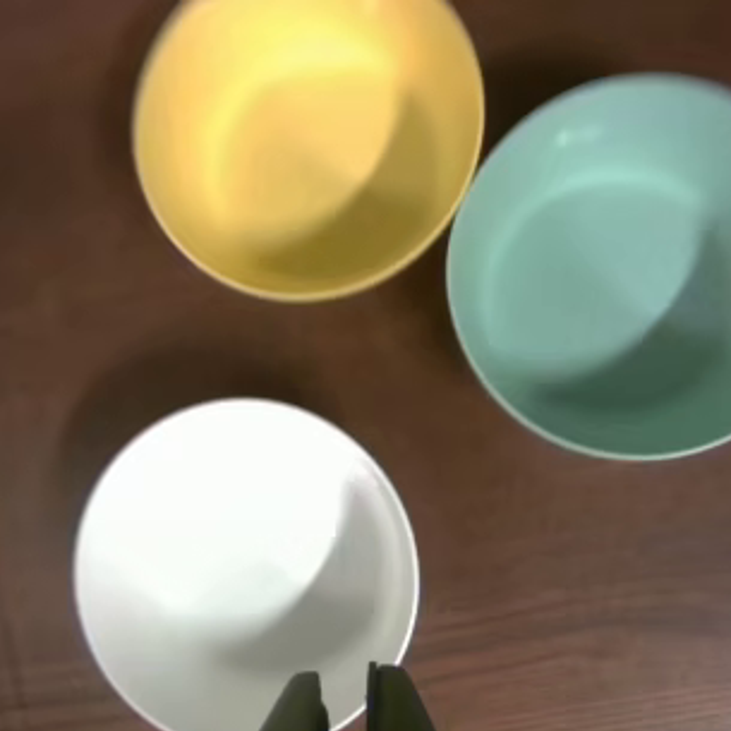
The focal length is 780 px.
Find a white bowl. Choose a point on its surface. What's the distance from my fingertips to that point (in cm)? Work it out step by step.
Where the fingertips would meet: pixel (327, 714), depth ≈ 9.5 cm
White bowl: pixel (248, 571), depth ≈ 30.6 cm
Forward = object depth − fingertip depth = 30.6 − 9.5 = 21.1 cm
Right of the fingertips ≈ -3.1 cm
Down from the fingertips ≈ 2.1 cm
Total distance = √(forward² + right² + down²) = √(21.1² + (-3.1)² + 2.1²) = 21.4 cm
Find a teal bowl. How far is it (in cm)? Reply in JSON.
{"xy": [648, 248], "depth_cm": 28.7}
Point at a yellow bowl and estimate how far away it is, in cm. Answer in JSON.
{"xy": [312, 97], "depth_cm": 30.7}
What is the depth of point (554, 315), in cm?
29.1
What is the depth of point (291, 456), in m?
0.304
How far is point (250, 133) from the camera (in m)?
0.309
